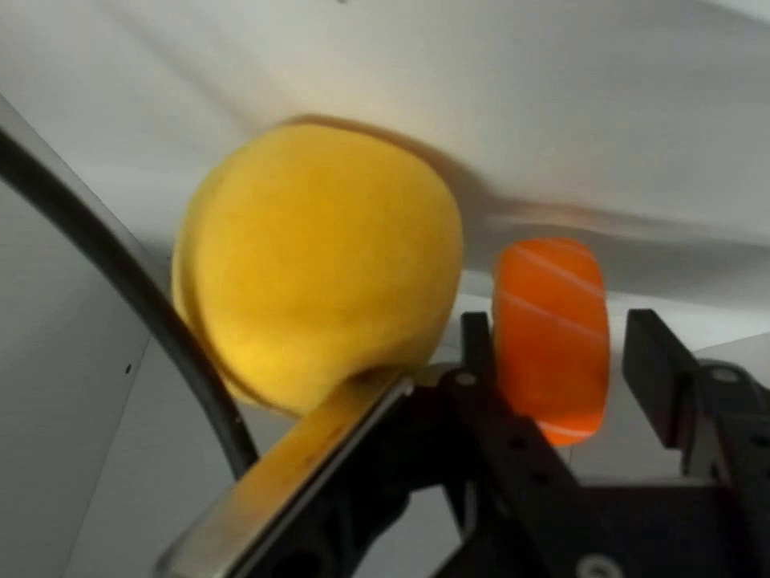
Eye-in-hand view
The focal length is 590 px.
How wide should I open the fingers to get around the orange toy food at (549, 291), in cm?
~2.8 cm

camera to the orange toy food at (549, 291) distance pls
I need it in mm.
~151 mm

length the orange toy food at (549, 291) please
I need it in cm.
~5.5 cm

